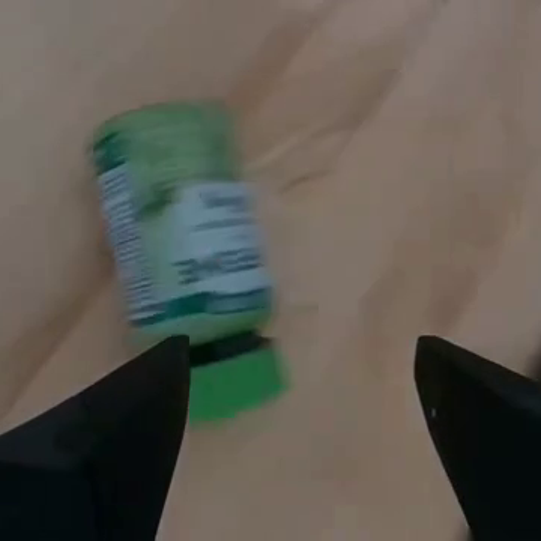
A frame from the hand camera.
Right now, the green cap at 236,382 is 45 millimeters from the gripper tips.
Using the gripper's own axes, the move from the fingertips to the green medicine bottle at 176,196 is 37 millimeters to the left, 28 millimeters up and 49 millimeters forward.
